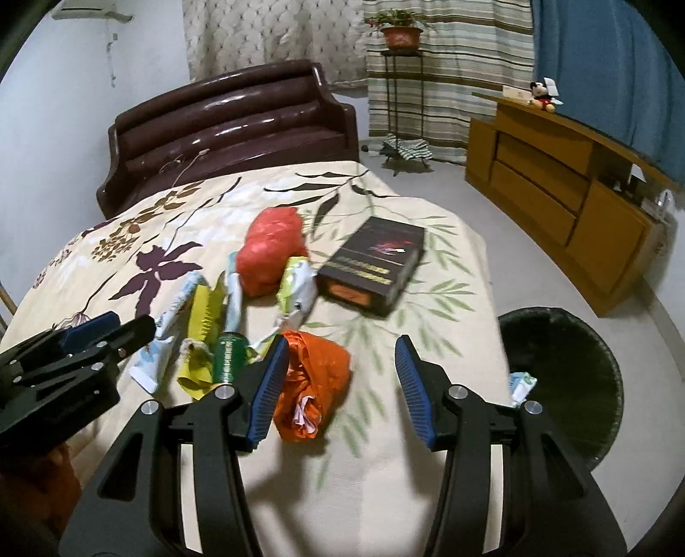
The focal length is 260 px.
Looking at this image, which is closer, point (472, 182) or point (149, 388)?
point (149, 388)

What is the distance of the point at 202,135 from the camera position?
5.342 feet

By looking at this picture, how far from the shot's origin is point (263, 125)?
174.7 centimetres

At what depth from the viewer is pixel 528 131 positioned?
0.920 m

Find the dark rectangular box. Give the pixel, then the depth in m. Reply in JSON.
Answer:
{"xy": [372, 266], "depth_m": 0.187}

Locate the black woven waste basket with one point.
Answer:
(569, 372)

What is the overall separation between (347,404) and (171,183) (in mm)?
1737

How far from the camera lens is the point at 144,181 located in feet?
4.884

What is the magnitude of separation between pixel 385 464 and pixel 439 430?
0.228 ft

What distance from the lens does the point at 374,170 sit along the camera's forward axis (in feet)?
6.391

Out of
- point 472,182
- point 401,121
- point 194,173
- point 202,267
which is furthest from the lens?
point 401,121

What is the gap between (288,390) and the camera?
0.111 m

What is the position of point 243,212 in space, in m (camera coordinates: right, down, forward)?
(-0.127, -0.082, 0.314)

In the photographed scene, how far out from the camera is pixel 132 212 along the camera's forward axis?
1.418 ft

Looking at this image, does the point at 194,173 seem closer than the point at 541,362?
No

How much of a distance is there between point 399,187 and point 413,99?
0.786 m

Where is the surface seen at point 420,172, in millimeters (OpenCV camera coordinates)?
(600, -812, 1881)

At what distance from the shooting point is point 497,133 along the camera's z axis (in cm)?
119.6

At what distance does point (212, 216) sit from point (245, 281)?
18.2 cm
